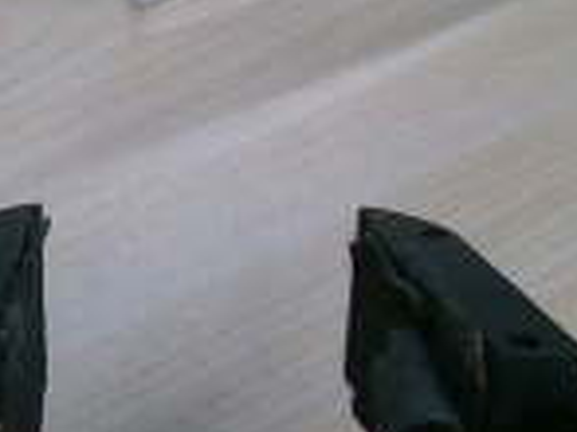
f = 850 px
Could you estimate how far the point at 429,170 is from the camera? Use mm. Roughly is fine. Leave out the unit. 170
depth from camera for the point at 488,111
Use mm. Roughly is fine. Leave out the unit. 181
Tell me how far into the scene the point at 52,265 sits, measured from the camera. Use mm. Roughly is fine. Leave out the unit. 139
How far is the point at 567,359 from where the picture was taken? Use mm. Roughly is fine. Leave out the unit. 76
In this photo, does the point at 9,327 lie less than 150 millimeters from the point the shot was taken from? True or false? True
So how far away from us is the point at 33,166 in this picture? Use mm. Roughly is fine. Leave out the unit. 149
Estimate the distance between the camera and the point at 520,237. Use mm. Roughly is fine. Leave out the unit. 165
